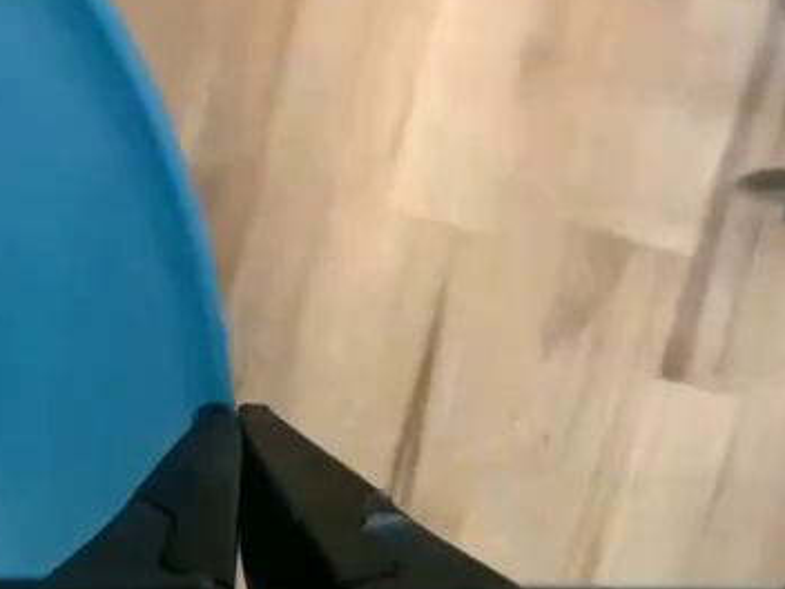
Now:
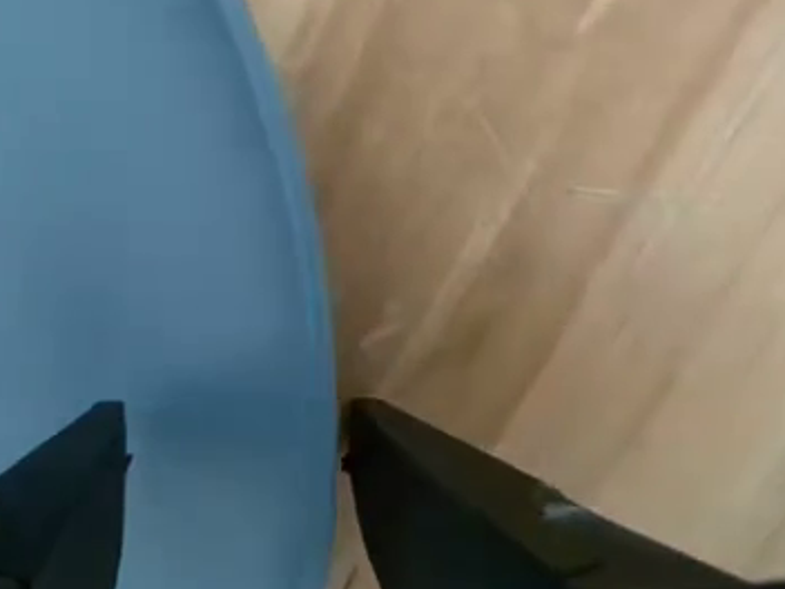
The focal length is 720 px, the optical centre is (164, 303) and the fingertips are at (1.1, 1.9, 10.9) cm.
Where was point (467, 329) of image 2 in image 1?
[205, 181]
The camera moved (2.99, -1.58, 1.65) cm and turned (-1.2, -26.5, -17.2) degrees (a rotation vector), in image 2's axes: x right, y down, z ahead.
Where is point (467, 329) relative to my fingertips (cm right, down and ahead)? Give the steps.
Same point in image 1: (205, 181)
Lens distortion: small
Corrected for the turn = (205, 181) rotated by (1.2, 26.5, 17.2) degrees = (617, 221)
Disparity in x = 617 - 467 = 150 px
Pixels from centre = 617 - 164 = 453 px
Depth = (focal length · move right - pixels from centre · move ahead) / disparity = (720 · 2.99 - 453 · 1.65) / 150 = (2152.8 - 747.45) / 150 = 1405.35 / 150 = 9.4 cm
Right of the camera = (x - centre x) · depth / focal length = (467 - 164) · 9.4 / 720 = 4.0 cm
Down from the camera = (y - centre y) · depth / focal length = (329 - 303) · 9.4 / 720 = 0.3 cm
From the fingertips = (right, down, depth) - fingertips = (4.0, 0.3, 9.4) - (1.1, 1.9, 10.9) = (2.9, -1.6, -1.5) cm
Would closing now pinch that exact spot? no
